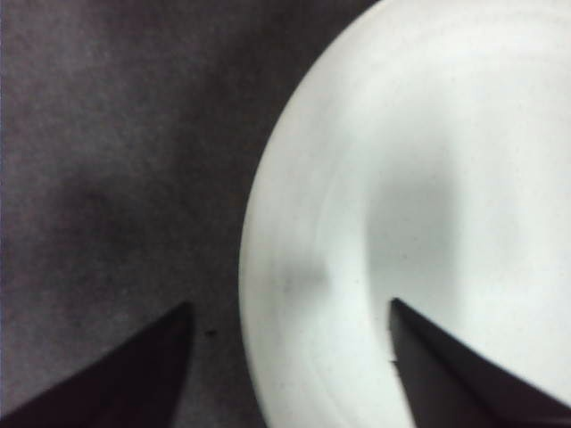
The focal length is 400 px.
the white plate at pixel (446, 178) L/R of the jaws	right
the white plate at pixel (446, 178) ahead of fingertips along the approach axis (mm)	37
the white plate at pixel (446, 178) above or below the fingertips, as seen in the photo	above
